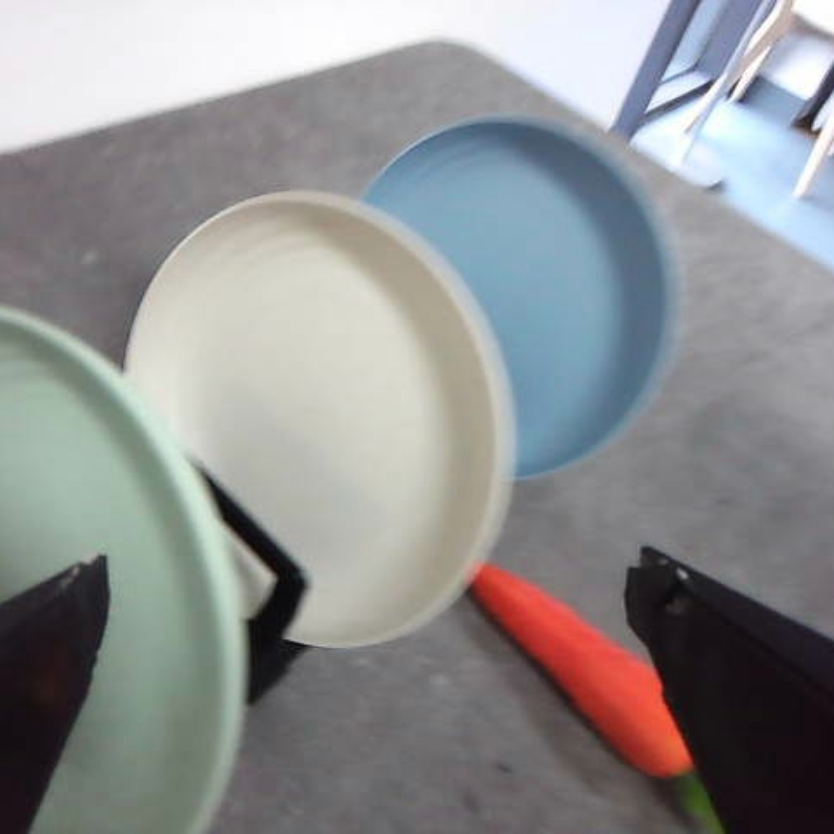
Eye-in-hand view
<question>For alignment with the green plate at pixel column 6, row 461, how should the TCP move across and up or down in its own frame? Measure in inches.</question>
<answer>left: 5.0, down: 1.6</answer>
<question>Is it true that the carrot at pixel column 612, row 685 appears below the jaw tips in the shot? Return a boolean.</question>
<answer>True</answer>
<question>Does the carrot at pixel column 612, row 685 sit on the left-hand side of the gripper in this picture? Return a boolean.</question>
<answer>False</answer>
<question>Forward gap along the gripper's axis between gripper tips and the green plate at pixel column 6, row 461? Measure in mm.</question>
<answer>140</answer>
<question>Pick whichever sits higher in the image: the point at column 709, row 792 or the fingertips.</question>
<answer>The fingertips</answer>
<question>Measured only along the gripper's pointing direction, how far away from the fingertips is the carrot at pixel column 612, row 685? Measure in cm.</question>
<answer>19.9</answer>
